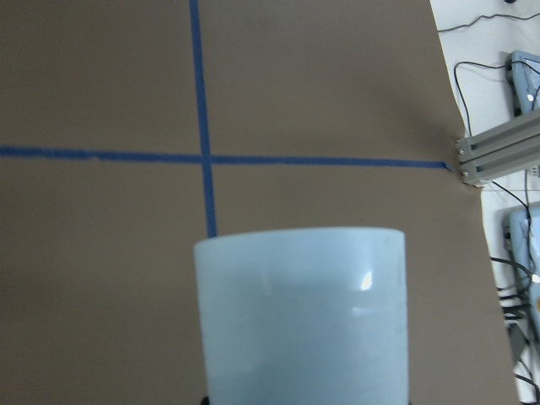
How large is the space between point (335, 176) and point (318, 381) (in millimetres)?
359

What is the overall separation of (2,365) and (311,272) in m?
0.286

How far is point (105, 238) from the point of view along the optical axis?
0.336m

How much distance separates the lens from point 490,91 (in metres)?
0.823

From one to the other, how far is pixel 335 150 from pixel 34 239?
324 millimetres

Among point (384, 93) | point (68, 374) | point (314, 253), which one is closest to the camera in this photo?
point (314, 253)

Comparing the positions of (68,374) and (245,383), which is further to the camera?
(68,374)

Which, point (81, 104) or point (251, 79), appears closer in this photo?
point (81, 104)

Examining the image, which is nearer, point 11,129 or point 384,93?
point 11,129

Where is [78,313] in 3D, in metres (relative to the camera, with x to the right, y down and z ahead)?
(-0.155, 0.090, 0.314)

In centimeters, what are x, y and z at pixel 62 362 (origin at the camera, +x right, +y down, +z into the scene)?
(-16.1, 12.5, 30.1)

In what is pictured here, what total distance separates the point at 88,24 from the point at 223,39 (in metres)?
0.139

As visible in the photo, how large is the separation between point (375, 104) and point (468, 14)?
0.534m

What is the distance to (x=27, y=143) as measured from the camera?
328 mm

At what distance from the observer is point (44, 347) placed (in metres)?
0.299

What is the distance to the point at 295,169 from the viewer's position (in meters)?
0.439

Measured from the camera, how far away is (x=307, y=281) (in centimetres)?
11.7

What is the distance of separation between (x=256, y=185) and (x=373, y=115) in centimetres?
20.4

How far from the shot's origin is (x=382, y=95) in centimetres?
52.8

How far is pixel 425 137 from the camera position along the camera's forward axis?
0.545 metres

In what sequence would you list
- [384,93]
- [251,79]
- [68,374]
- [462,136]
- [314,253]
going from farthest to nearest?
[462,136] > [384,93] > [251,79] > [68,374] > [314,253]

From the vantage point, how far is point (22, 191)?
1.042ft

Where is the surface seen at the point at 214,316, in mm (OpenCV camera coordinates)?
(-19, 38, 129)
